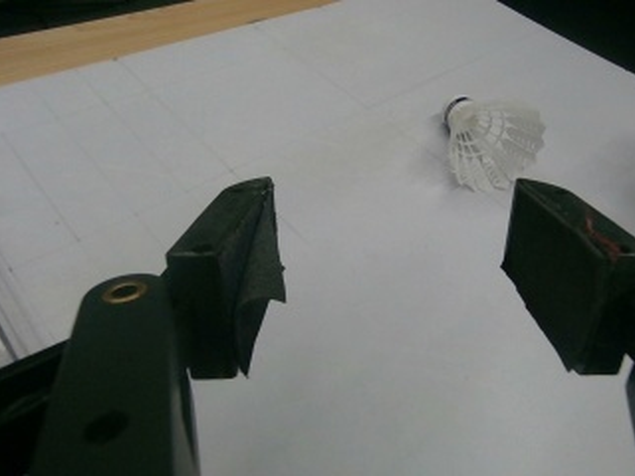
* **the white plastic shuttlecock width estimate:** 2.3 inches
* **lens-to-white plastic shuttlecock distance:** 11.4 inches
